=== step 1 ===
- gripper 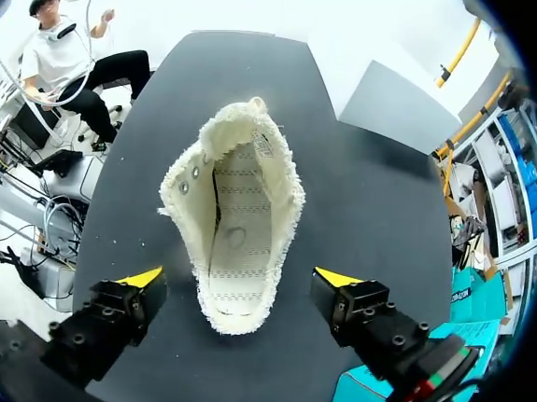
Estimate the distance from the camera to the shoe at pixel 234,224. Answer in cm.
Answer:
Close to 21.4 cm.
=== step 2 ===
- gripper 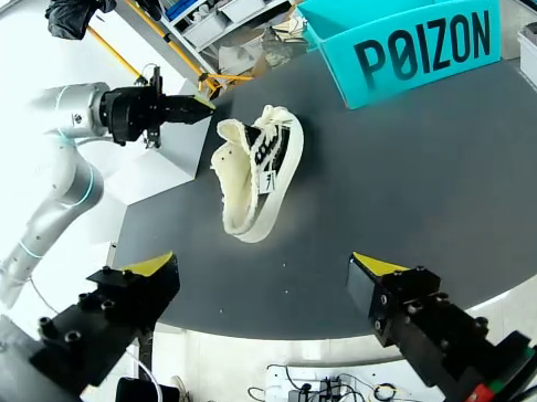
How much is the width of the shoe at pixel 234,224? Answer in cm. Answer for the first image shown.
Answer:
My estimate is 9.6 cm.
